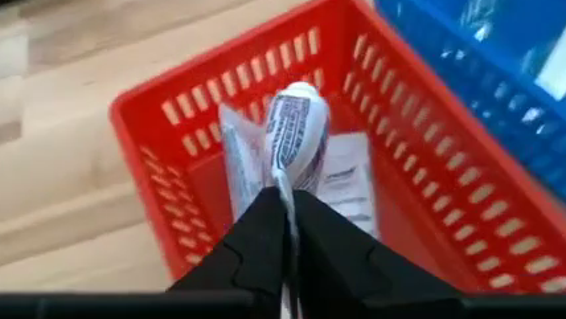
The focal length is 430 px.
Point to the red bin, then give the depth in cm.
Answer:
[168,122], 18.3 cm

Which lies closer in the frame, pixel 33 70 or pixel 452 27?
pixel 452 27

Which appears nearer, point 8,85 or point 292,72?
point 292,72

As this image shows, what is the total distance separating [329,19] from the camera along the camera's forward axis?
0.182 m

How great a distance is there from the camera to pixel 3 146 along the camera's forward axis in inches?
8.92

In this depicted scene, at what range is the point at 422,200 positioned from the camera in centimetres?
19.3

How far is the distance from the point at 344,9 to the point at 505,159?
0.281 feet

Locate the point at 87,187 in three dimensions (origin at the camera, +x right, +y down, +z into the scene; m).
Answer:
(-0.101, 0.014, 0.214)

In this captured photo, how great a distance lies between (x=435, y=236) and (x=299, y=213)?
11.9cm

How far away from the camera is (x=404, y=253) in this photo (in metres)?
0.190

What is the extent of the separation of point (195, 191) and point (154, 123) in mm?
41

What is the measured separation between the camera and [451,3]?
0.782ft

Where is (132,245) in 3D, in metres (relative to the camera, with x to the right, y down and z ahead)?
(-0.072, 0.041, 0.201)

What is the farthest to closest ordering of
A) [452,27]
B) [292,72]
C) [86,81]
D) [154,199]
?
[86,81] → [292,72] → [452,27] → [154,199]

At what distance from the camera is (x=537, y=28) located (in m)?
0.229

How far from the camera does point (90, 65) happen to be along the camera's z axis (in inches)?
9.62

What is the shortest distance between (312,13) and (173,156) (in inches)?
3.50

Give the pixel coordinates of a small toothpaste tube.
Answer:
(294, 133)

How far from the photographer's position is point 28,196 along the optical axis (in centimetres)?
21.4
